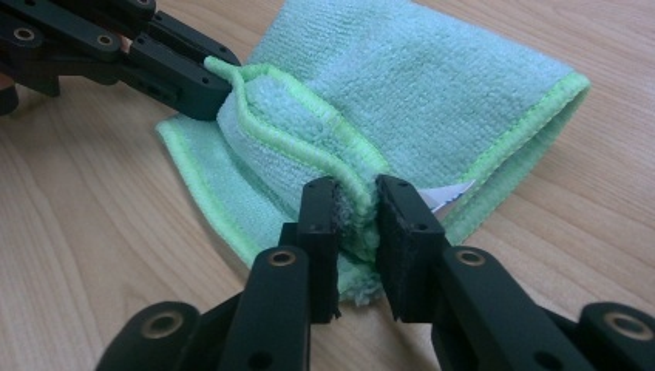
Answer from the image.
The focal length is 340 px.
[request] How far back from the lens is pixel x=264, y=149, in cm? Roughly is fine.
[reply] approximately 11 centimeters
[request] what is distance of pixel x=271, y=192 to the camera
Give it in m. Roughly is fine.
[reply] approximately 0.11 meters
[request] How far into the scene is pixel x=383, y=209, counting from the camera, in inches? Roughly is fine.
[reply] approximately 3 inches
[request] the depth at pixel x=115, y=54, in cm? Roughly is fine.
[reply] approximately 12 centimeters
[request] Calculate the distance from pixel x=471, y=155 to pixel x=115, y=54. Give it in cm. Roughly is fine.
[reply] approximately 13 centimeters
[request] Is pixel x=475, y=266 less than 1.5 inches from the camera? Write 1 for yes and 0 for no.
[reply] 0
